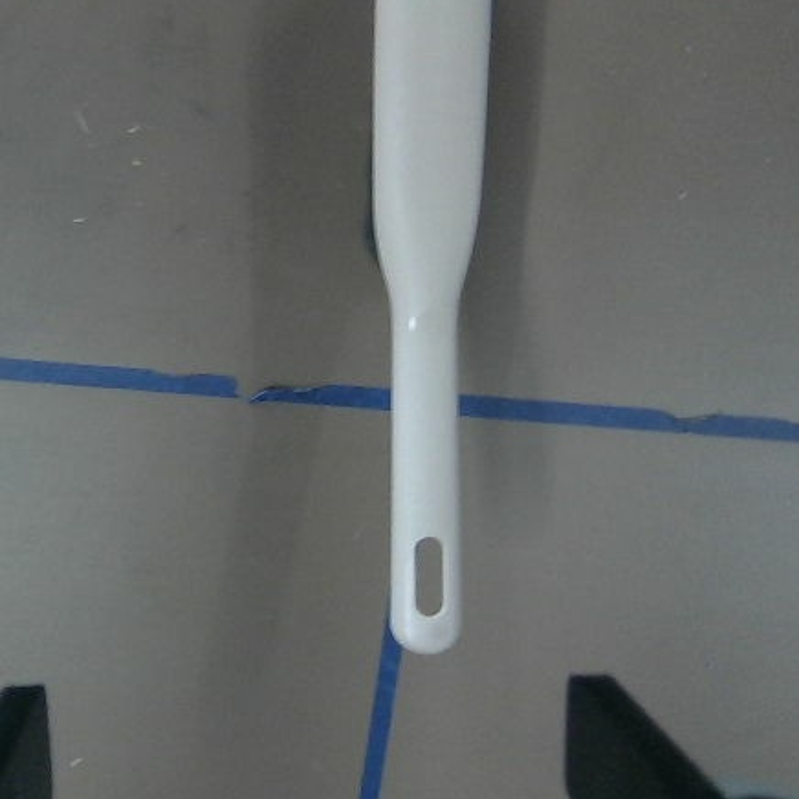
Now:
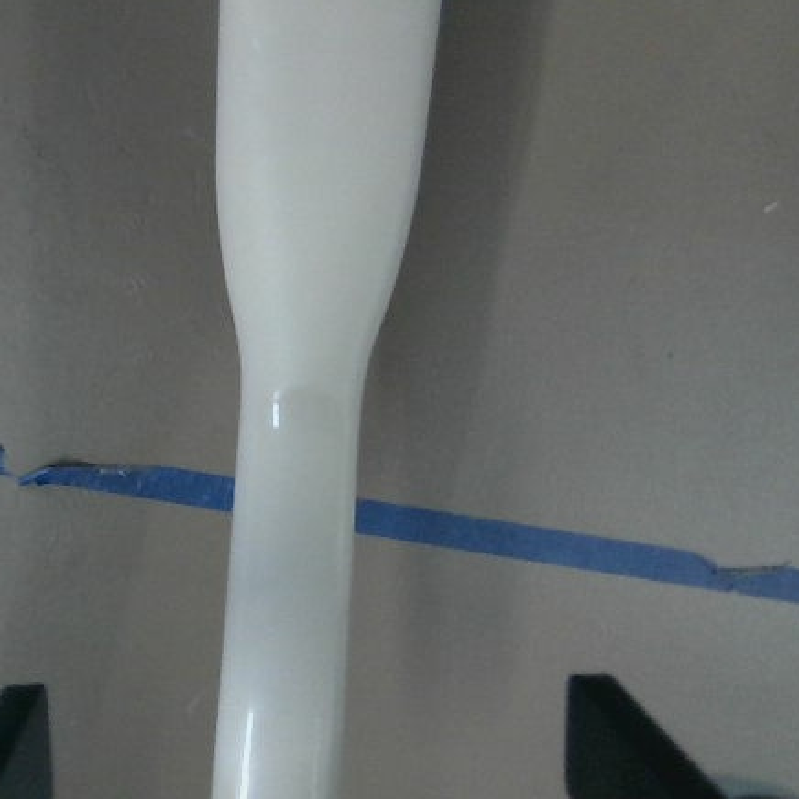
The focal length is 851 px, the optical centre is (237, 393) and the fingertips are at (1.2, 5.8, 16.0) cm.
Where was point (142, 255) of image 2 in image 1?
[315, 258]
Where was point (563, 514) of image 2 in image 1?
[578, 392]
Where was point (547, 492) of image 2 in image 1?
[566, 379]
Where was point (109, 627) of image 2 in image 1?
[302, 489]
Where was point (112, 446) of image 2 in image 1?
[302, 374]
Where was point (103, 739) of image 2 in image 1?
[300, 563]
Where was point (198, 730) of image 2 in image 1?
[361, 552]
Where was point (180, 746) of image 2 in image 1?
[349, 564]
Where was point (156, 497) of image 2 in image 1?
[329, 403]
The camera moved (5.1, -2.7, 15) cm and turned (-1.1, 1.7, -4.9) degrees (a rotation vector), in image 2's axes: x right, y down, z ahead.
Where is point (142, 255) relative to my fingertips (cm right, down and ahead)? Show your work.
In image 1: (315, 258)
Lens distortion: small
Corrected for the turn = (315, 258) rotated by (1.1, -1.7, 4.9) degrees = (302, 248)
Parallax in x = 302 − 142 = 160 px
Pixels from centre = 302 − 237 = 65 px
Depth = (focal length × move right − pixels from centre × move ahead) ÷ parallax = (851 × 5.1 − 65 × 15) ÷ 160 = (4340.1 − 975) ÷ 160 = 3365.1 ÷ 160 = 21.0 cm
Right of the camera = (x − centre x) × depth ÷ focal length = (142 − 237) × 21.0 ÷ 851 = -2.3 cm
Down from the camera = (y − centre y) × depth ÷ focal length = (255 − 393) × 21.0 ÷ 851 = -3.4 cm
From the fingertips = (right, down, depth) − fingertips = (-2.3, -3.4, 21.0) − (1.2, 5.8, 16.0) = (-3.5, -9.2, 5.0) cm
Between the fingers? no
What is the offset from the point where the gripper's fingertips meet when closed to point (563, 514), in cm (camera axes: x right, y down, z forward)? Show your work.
In image 1: (578, 392)
Lens distortion: small
Corrected for the turn = (578, 392) rotated by (1.1, -1.7, 4.9) degrees = (549, 404)
Parallax in y = 404 − 514 = -110 px
Pixels from centre = 404 − 393 = 11 px
Depth = (focal length × move down − pixels from centre × move ahead) ÷ parallax = (851 × (-2.7) − 11 × 15) ÷ (-110) = (-2297.7 − 165) ÷ (-110) = -2462.7 ÷ (-110) = 22.4 cm
Right of the camera = (x − centre x) × depth ÷ focal length = (563 − 237) × 22.4 ÷ 851 = 8.6 cm
Down from the camera = (y − centre y) × depth ÷ focal length = (514 − 393) × 22.4 ÷ 851 = 3.2 cm
From the fingertips = (right, down, depth) − fingertips = (8.6, 3.2, 22.4) − (1.2, 5.8, 16.0) = (7.4, -2.6, 6.4) cm
Between the fingers? no
